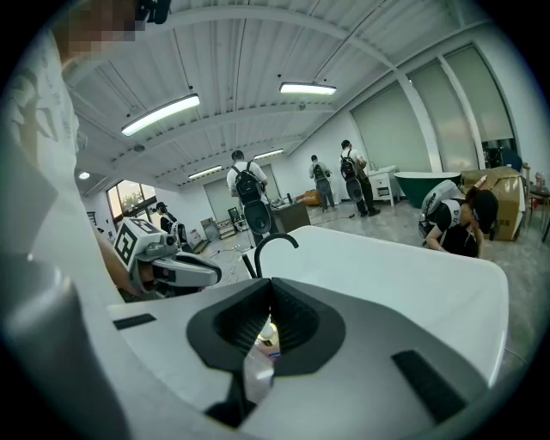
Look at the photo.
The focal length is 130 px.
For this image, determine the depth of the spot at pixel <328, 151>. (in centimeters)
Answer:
384 cm
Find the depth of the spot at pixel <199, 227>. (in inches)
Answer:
183 in
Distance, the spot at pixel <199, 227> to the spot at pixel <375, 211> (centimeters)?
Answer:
558 cm
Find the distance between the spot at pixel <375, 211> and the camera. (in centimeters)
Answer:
230 cm
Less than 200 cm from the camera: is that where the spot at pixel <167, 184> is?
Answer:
no
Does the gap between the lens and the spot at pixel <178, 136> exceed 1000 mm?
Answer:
yes
